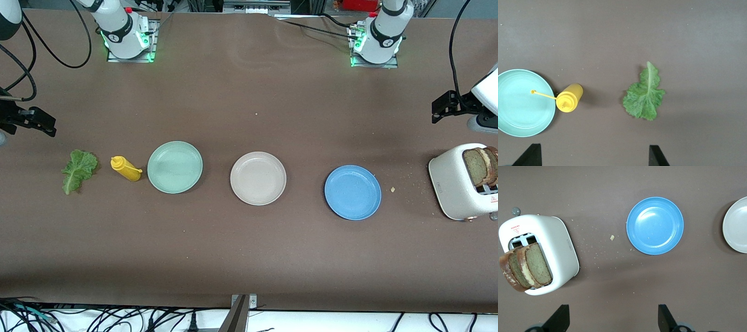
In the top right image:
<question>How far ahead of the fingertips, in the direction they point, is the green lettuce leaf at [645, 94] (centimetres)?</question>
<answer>around 36.5 cm</answer>
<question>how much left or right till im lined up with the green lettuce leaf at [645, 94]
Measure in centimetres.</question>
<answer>right: 11.9 cm</answer>
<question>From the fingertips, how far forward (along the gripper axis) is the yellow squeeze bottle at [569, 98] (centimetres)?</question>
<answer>around 23.5 cm</answer>
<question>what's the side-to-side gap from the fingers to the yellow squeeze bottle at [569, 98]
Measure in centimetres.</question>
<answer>left: 7.3 cm</answer>
